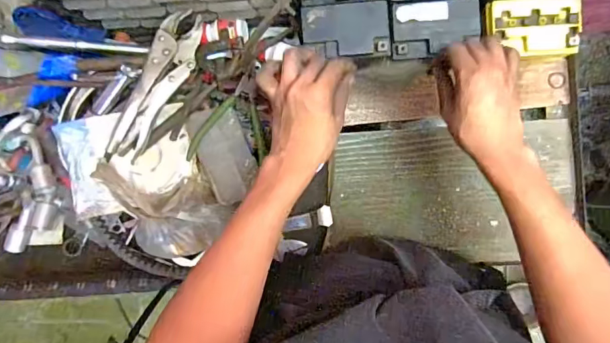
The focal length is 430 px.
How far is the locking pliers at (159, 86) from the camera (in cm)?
56.4
